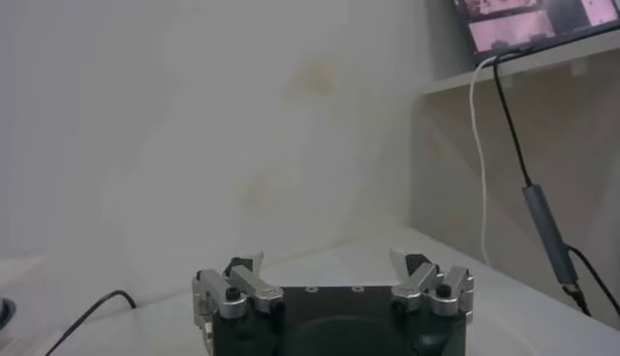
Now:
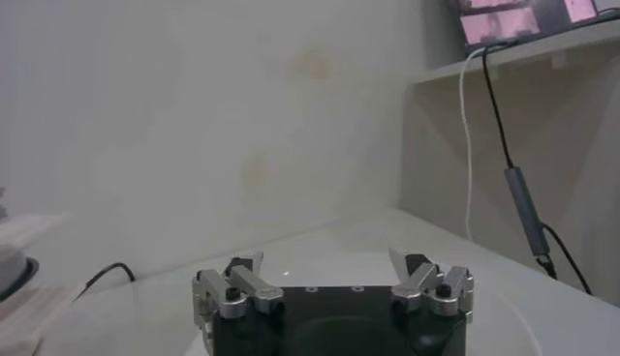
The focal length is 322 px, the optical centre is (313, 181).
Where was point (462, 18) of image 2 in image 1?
[471, 25]
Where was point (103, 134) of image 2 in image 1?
[100, 159]
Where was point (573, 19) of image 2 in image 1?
[592, 21]
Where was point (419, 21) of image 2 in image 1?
[425, 30]
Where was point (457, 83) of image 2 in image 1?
[467, 93]
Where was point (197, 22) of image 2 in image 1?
[193, 42]
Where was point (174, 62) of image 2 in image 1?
[172, 83]
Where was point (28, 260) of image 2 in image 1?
[5, 303]
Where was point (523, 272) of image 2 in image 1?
[548, 304]
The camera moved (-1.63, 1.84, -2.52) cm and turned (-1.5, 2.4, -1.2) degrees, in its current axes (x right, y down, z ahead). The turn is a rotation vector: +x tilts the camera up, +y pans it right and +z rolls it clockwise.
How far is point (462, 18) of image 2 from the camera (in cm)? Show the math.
Same point in image 1: (471, 25)
Lens distortion: small
With the camera's turn undone = (471, 25) rotated by (1.5, -2.4, 1.2) degrees = (460, 21)
Disparity in y = 21 − 18 = 3 px, too small to triangulate
Estimated depth ≈ 58.6 cm
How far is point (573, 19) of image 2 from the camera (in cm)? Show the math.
Same point in image 1: (592, 21)
Lens distortion: small
With the camera's turn undone = (592, 21) rotated by (1.5, -2.4, 1.2) degrees = (576, 22)
Disparity in x = 576 − 573 = 3 px, too small to triangulate
Estimated depth ≈ 64.9 cm
